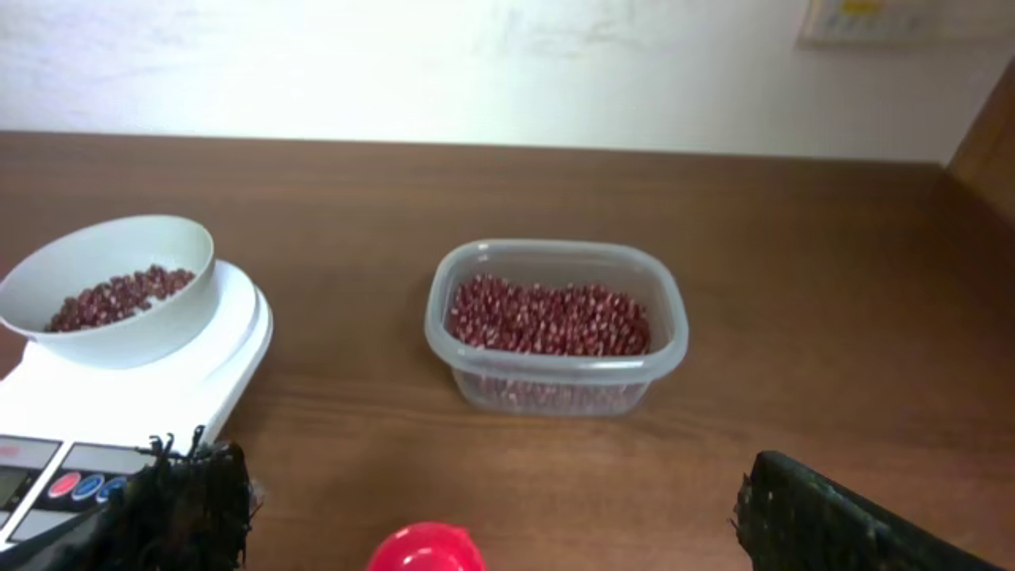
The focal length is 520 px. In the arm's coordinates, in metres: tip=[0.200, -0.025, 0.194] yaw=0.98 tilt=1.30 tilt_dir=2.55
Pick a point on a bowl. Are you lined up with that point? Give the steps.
Bowl: at (114, 248)
Going straight down, the gripper lands: below the image
Gap right in the image ≈ -0.280 m
Gap up in the image ≈ 0.247 m
Image right, in the arm's axes = (cos(yaw), sin(yaw)) = (cos(0.98), sin(0.98)) = (0.557, 0.830)
Image up, in the arm's axes = (-sin(yaw), cos(yaw)) = (-0.830, 0.557)
Move = gap right × image right + gap up × image up = -0.280 × (0.557, 0.830) + 0.247 × (-0.830, 0.557) = (-0.361, -0.095) m
Goal = tip + move = (0.200, -0.025) + (-0.361, -0.095) = (-0.161, -0.120) m
Length of the move = √((-0.361)² + (-0.095)²) = 0.373 m
Lined up (within 0.02 m)? 0.373 ≥ 0.02, so no
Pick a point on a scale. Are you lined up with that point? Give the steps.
Scale: at (83, 413)
Going straight down, the gripper lands: below the image
Gap right in the image ≈ -0.257 m
Gap up in the image ≈ 0.139 m
Image right, in the arm's axes = (cos(yaw), sin(yaw)) = (cos(0.98), sin(0.98)) = (0.557, 0.830)
Image up, in the arm's axes = (-sin(yaw), cos(yaw)) = (-0.830, 0.557)
Move = gap right × image right + gap up × image up = -0.257 × (0.557, 0.830) + 0.139 × (-0.830, 0.557) = (-0.259, -0.136) m
Goal = tip + move = (0.200, -0.025) + (-0.259, -0.136) = (-0.059, -0.161) m
Length of the move = √((-0.259)² + (-0.136)²) = 0.293 m
Lined up (within 0.02 m)? 0.293 ≥ 0.02, so no
